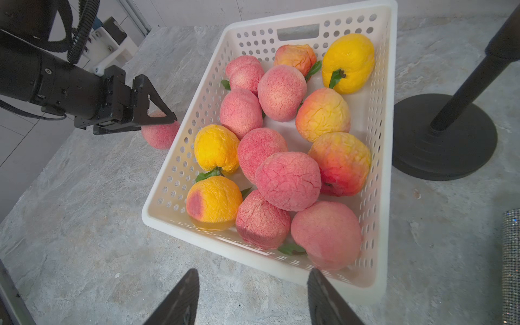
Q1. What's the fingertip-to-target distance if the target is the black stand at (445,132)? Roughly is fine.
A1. About 0.28 m straight-line.

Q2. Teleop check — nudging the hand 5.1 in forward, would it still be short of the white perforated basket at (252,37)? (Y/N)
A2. Y.

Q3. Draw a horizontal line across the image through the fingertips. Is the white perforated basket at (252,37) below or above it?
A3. In the image, the white perforated basket at (252,37) is above the fingertips.

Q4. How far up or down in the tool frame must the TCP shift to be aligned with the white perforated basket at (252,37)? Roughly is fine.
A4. Move the gripper 0.14 m up.

